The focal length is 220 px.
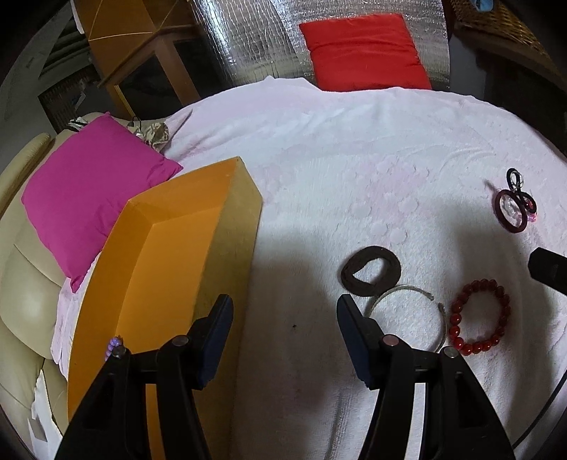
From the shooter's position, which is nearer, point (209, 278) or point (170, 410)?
point (170, 410)

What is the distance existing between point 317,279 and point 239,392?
11.2cm

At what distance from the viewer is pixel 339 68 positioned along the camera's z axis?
20.09 inches

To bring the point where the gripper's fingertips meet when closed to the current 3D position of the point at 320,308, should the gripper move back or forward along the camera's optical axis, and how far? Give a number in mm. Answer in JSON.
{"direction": "forward", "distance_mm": 30}

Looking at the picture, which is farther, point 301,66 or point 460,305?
point 301,66

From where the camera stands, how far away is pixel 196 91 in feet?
2.170

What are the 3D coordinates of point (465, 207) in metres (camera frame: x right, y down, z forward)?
(0.184, -0.036, 0.161)

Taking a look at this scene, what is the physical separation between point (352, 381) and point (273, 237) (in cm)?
15.1

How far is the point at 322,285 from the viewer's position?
0.171 metres

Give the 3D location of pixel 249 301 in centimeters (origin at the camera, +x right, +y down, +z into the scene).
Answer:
(-2.9, 5.1, 18.2)

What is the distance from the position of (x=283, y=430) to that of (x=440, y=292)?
15.3 cm

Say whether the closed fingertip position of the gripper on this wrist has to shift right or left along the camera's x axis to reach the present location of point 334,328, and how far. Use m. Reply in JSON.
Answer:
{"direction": "right", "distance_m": 0.038}

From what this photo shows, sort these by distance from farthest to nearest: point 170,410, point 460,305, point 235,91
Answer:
point 235,91, point 460,305, point 170,410

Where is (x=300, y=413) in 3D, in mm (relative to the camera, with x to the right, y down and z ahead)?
(12, 116, 115)

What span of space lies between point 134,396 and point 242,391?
10.7cm

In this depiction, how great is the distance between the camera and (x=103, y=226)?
33.8 centimetres

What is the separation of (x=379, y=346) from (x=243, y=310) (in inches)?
4.90

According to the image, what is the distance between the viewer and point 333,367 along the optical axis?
12.9cm

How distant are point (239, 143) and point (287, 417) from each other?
45.9 cm

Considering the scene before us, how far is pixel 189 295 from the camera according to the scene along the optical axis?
198 millimetres

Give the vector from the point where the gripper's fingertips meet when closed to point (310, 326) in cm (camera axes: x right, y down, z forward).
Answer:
(2.1, 2.8, 2.3)

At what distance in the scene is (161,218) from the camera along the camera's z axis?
28.6 cm

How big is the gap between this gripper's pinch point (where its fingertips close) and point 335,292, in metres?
0.053

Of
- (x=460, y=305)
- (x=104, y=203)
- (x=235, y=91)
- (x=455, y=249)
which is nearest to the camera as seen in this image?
(x=460, y=305)

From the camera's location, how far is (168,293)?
209 millimetres

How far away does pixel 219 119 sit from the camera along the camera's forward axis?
46.8cm

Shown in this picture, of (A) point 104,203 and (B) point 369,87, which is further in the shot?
(B) point 369,87
